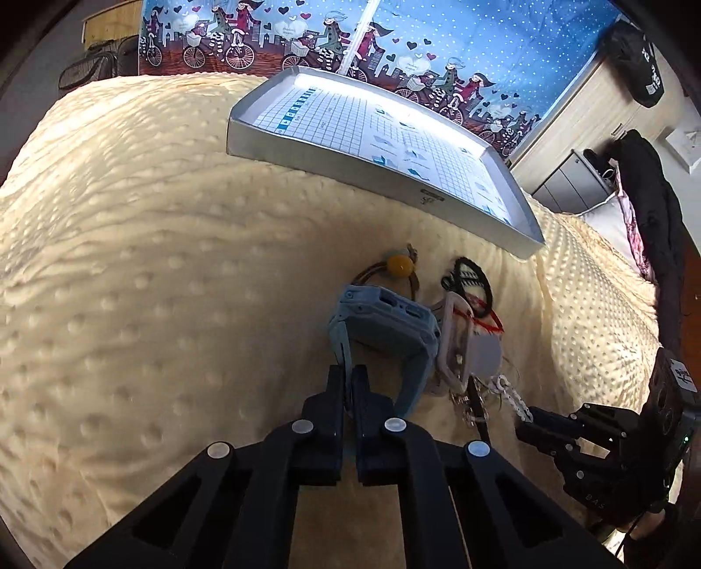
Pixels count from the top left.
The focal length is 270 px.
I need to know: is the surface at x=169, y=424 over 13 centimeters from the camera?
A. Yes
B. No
B

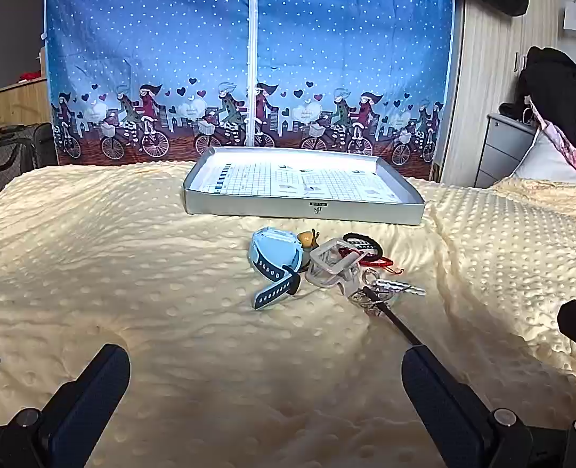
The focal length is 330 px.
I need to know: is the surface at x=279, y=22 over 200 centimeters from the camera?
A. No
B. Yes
A

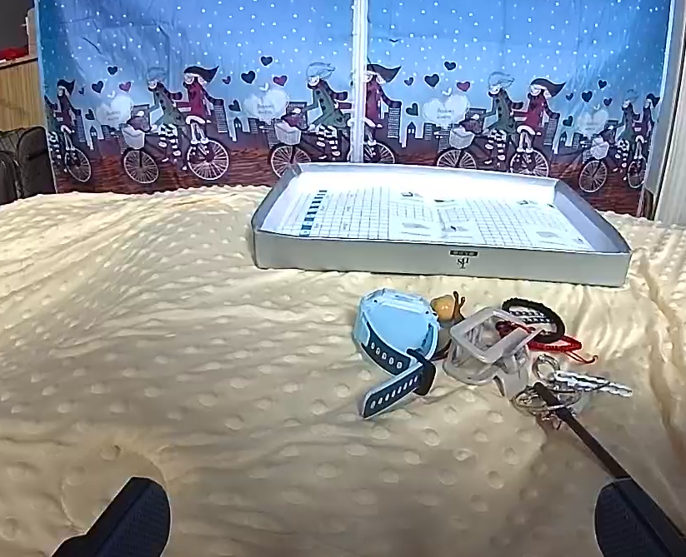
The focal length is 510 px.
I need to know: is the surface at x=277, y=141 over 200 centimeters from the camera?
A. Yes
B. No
B

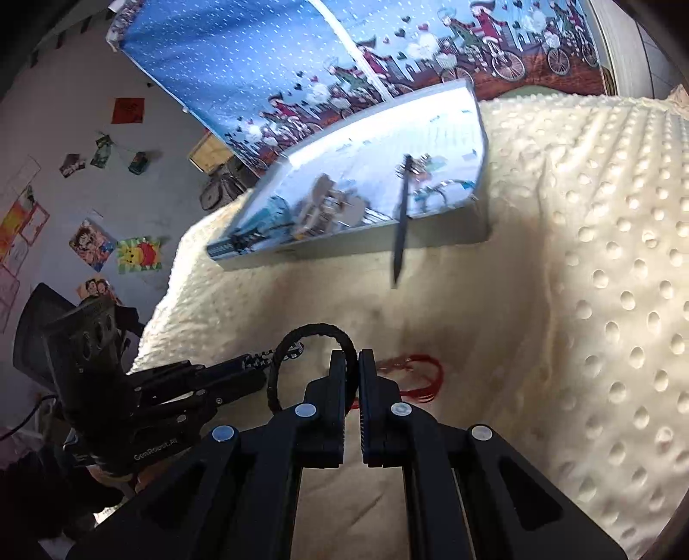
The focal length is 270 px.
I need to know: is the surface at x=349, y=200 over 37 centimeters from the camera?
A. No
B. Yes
A

